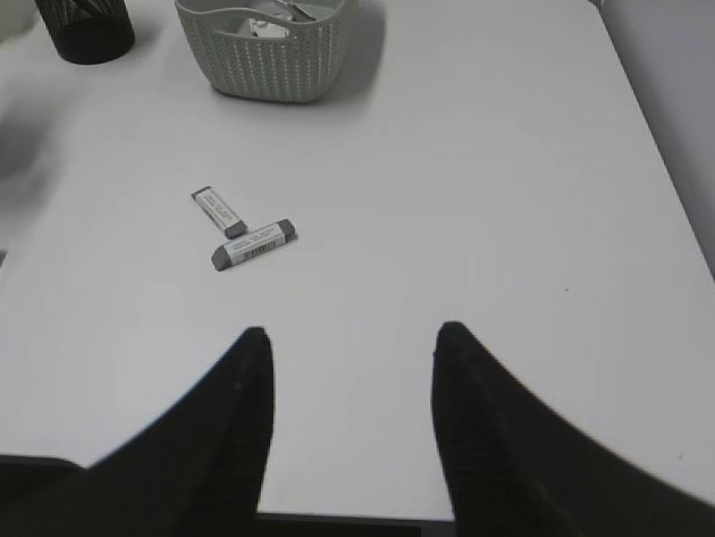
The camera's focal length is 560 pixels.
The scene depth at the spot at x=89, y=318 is 15.2 inches.
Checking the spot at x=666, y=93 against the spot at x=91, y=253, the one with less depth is the spot at x=91, y=253.
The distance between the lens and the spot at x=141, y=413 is 13.7 inches.
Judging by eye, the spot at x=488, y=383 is 3.6 inches from the camera.
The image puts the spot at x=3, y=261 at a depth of 16.2 inches.
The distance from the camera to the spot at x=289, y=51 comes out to 18.3 inches.
